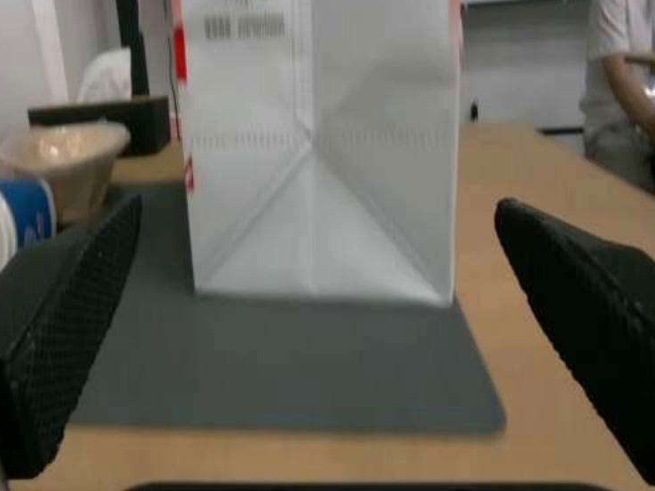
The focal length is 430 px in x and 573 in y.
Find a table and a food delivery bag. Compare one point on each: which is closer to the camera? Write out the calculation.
Table: at (573, 189), depth ≈ 43.0 cm
Food delivery bag: at (314, 89), depth ≈ 29.1 cm
Compare the depths: 29.1 < 43.0
Closer to the camera: food delivery bag
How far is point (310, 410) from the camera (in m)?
0.22
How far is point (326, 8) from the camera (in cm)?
27.9
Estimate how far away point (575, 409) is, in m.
0.20
